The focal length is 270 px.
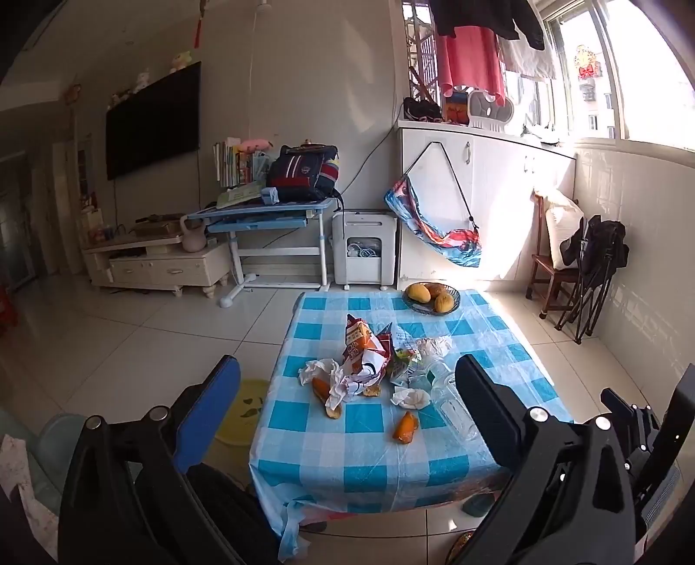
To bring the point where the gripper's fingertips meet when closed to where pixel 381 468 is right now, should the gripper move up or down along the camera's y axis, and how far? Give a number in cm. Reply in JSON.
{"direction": "down", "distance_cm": 20.3}

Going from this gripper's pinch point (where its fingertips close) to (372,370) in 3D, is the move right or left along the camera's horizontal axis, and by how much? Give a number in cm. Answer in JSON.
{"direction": "right", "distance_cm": 3.9}

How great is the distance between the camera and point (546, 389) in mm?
348

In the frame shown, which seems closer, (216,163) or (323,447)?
(323,447)

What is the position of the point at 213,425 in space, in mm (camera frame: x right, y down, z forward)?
(-51, 55, 83)

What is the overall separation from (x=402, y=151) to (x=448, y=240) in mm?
545

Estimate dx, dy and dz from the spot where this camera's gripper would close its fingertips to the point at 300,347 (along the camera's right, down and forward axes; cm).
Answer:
(-8.9, 9.6, 38.7)

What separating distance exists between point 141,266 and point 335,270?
4.792 ft

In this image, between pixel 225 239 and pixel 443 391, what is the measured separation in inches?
68.47

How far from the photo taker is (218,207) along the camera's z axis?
1.29m

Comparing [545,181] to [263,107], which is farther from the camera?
[263,107]

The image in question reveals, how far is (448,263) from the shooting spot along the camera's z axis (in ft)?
4.95

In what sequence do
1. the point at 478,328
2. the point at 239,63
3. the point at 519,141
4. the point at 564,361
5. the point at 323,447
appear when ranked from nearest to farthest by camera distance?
the point at 323,447
the point at 478,328
the point at 564,361
the point at 519,141
the point at 239,63

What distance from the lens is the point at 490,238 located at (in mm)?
1414

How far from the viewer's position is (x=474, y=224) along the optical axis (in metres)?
1.37

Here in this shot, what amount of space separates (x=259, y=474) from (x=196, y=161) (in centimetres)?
200.3

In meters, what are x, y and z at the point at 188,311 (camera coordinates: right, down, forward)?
(-0.983, 0.184, 1.463)

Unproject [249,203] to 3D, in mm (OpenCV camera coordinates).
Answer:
(-502, -410, 1303)

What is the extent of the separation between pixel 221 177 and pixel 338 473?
65.54 inches

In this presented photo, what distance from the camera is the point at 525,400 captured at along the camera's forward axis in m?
0.34

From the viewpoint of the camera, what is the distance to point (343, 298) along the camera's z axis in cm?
69.6

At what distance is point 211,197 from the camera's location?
1.71 metres

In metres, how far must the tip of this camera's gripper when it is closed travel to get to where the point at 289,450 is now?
0.27

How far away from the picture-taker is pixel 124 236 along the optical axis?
1.72 metres

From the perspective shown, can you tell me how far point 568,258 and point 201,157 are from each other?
2.39 metres

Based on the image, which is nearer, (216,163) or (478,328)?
(478,328)

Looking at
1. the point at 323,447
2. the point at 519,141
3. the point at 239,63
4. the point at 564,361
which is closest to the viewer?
the point at 323,447
